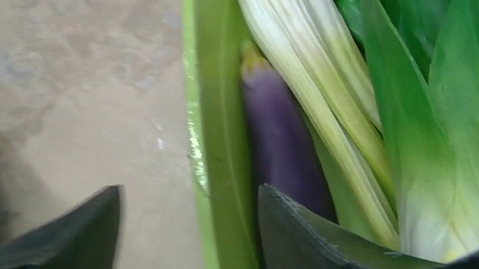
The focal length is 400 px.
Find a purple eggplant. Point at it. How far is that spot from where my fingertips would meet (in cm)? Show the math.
Where the fingertips would meet: pixel (187, 193), depth ≈ 14.6 cm
Purple eggplant: pixel (287, 165), depth ≈ 23.8 cm
Ahead = object depth - fingertip depth = 23.8 - 14.6 = 9.2 cm
Right of the fingertips ≈ 5.9 cm
Down from the fingertips ≈ 0.6 cm
Distance = √(ahead² + right² + down²) = √(9.2² + 5.9² + 0.6²) = 10.9 cm
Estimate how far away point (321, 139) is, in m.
0.261
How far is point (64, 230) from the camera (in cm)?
9.2
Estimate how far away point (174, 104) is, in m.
0.324
